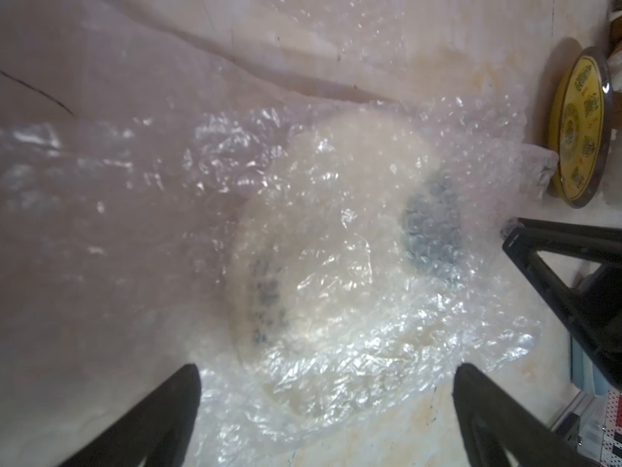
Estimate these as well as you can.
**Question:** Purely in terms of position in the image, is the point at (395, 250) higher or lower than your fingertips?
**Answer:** In the image, the point at (395, 250) appears higher than the fingertips.

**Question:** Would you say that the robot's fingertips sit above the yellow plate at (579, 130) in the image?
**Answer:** No.

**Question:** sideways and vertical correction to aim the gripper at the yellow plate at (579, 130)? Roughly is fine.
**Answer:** Shift 29 cm to the right and 5 cm up.

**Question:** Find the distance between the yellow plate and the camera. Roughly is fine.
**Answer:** Looks like 29 cm.

